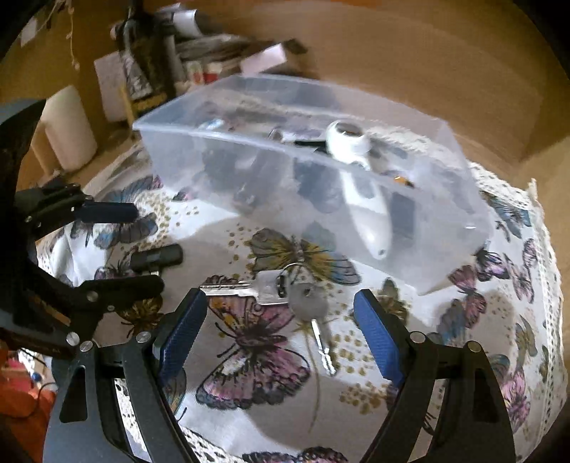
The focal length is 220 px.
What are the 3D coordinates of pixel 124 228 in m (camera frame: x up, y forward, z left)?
(0.007, 0.166, 0.143)

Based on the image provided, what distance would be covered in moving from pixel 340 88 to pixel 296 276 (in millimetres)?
195

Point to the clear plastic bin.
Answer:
[356,178]

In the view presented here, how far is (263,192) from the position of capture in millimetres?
137

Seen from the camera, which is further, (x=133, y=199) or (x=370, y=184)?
(x=133, y=199)

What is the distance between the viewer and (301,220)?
14.2cm

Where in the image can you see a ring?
(295, 265)

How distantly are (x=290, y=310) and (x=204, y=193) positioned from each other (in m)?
0.113

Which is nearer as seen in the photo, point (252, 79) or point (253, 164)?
point (253, 164)

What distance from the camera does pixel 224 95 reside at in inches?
8.77

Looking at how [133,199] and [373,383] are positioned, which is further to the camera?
[133,199]

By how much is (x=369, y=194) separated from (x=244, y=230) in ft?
0.312

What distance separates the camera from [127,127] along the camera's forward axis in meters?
0.328

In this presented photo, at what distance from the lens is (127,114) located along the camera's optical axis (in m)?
0.288

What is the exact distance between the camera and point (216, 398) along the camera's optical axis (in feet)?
0.310

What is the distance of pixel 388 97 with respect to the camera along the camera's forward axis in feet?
0.884

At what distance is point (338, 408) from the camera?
0.301ft

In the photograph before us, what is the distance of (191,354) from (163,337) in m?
0.054

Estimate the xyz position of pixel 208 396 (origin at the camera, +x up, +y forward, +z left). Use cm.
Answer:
(-9.0, 9.4, 4.0)
